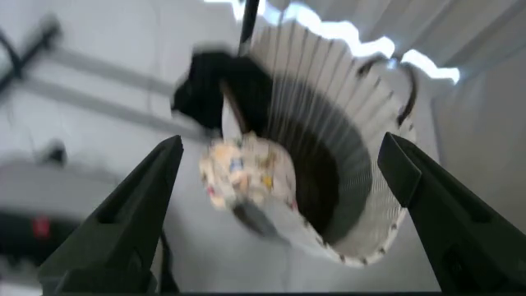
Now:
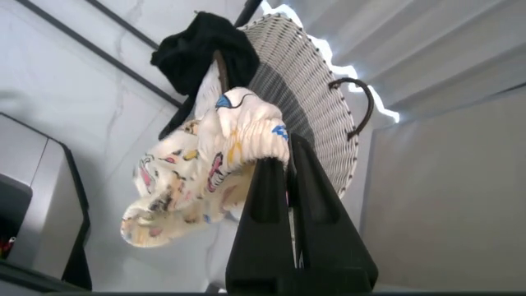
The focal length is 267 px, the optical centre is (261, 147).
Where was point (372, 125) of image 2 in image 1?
[428, 95]
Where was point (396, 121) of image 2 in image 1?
[455, 81]
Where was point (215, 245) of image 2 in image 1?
[290, 272]
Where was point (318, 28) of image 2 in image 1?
[334, 13]
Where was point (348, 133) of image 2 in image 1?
[397, 117]
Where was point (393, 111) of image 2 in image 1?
[450, 68]
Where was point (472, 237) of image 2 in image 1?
out of view
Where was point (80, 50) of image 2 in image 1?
[117, 120]
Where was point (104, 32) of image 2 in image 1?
[134, 96]
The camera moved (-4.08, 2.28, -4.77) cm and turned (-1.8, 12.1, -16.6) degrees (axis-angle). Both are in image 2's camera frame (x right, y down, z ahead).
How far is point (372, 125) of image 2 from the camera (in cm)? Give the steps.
In image 1: (428, 95)
Lens distortion: small
Corrected for the turn = (428, 95) rotated by (1.8, -12.1, 16.6) degrees = (367, 130)
Parallax in x = 367 - 372 = -5 px, too small to triangulate
Depth ≈ 146.8 cm
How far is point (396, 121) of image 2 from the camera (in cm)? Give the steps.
In image 1: (455, 81)
Lens distortion: small
Corrected for the turn = (455, 81) rotated by (1.8, -12.1, 16.6) degrees = (391, 125)
Parallax in x = 391 - 396 = -5 px, too small to triangulate
Depth ≈ 157.2 cm
